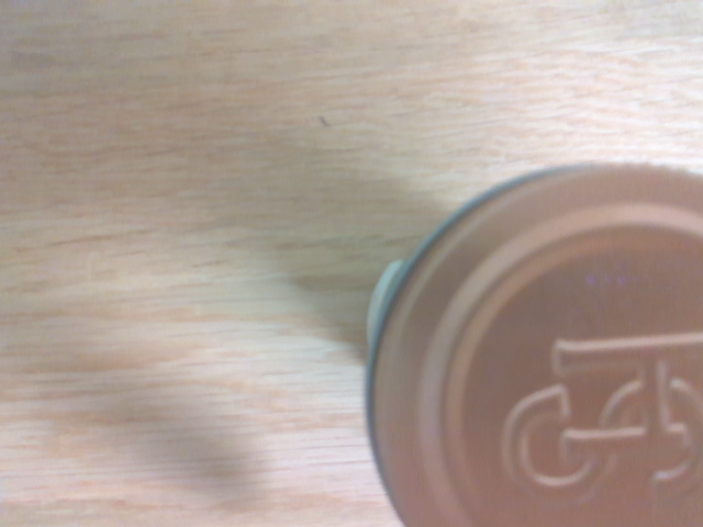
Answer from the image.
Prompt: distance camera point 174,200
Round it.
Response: Point 174,200 sits about 0.17 m away.

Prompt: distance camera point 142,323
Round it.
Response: Point 142,323 sits about 0.17 m away.

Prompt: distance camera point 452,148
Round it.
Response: Point 452,148 sits about 0.17 m away.

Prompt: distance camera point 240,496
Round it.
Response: Point 240,496 sits about 0.17 m away.

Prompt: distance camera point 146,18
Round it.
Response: Point 146,18 sits about 0.17 m away.

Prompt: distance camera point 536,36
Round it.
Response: Point 536,36 sits about 0.17 m away.

